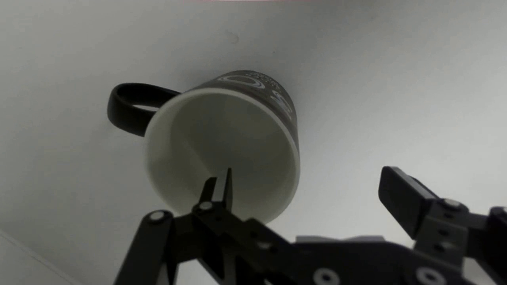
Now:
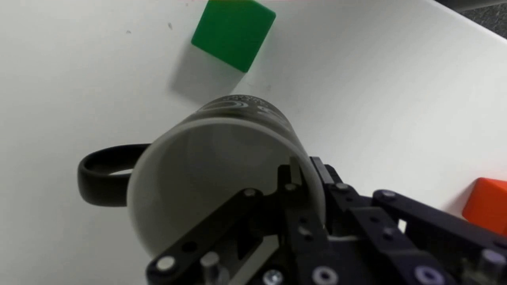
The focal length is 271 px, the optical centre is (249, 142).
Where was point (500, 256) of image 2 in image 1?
on the gripper
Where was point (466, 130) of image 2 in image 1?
out of view
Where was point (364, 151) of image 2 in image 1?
[440, 98]
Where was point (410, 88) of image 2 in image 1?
out of view
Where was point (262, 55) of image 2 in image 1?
out of view
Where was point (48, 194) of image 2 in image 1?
[13, 39]
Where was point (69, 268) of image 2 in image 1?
[23, 145]
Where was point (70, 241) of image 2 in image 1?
[30, 111]
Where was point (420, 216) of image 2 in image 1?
on the gripper
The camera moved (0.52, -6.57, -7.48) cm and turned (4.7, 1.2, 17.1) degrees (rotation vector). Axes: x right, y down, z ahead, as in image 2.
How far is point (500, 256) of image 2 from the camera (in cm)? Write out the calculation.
Same point in image 1: it moves with the camera, so can't triangulate
Depth ~ 8.4 cm
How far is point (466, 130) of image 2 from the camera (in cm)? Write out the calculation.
Same point in image 1: out of view, so can't triangulate
Depth ~ 27.6 cm
